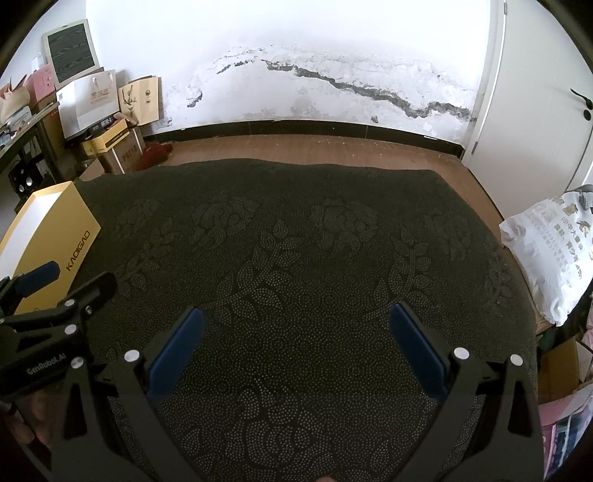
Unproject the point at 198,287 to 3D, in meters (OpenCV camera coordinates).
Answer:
(-0.108, 0.048, 0.227)

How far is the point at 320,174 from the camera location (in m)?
0.35

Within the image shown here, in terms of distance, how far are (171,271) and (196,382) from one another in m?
0.13

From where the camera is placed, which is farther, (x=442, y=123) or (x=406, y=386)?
(x=442, y=123)

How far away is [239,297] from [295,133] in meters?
1.43

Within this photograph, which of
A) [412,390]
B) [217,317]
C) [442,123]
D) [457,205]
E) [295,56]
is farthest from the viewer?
[442,123]

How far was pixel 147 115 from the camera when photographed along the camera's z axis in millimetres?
1109

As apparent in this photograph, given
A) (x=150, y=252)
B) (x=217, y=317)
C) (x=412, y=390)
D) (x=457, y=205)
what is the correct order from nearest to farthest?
(x=412, y=390), (x=217, y=317), (x=150, y=252), (x=457, y=205)

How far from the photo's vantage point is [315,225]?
28.4 centimetres

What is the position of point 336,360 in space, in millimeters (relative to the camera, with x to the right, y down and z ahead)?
(34, 105, 183)

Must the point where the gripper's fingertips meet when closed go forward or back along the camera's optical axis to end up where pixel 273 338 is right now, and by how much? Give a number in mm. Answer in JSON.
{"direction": "forward", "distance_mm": 67}

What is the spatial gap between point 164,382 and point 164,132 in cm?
185.3

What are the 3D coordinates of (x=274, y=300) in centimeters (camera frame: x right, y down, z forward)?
(-2.4, 5.7, 22.1)

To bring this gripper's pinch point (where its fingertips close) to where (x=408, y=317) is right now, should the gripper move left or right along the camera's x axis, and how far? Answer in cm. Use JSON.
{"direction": "right", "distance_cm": 4.9}

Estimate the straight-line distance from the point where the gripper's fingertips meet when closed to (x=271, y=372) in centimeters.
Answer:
9.3

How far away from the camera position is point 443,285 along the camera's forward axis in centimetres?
22.7

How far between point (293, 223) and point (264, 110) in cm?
132.7

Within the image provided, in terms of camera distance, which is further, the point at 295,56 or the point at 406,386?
the point at 295,56

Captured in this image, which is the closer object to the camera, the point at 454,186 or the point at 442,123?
the point at 454,186

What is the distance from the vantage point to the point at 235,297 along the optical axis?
222mm

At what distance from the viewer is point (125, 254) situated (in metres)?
0.25

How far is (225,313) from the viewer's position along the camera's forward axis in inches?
8.29

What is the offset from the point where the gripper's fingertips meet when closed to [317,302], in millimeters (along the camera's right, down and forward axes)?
(18, 22, 90)

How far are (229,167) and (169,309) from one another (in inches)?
10.37

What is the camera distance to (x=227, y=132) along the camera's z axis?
140.4 cm

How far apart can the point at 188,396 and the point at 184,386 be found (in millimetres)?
11

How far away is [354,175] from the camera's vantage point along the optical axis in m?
0.36
